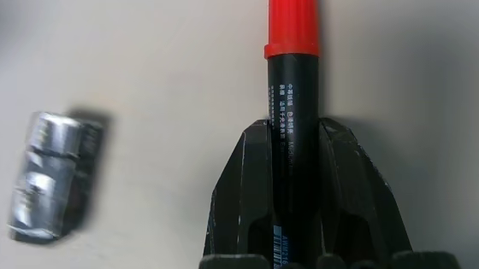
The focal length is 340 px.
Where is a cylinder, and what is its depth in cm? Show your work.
Pixel: (54, 176)
Endpoints: (42, 244), (67, 115)
Size in pixels = √((67 − 42)² + (244 − 115)²) = 131 px
Real size ≈ 4.3 cm
Depth = focal length × real size / size in pixels = 340 × 4.3 / 131 = 11.2 cm
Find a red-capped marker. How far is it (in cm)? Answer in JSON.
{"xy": [292, 69], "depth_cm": 11.0}
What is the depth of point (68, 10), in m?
0.129
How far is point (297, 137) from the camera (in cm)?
10.9
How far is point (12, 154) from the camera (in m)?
0.127
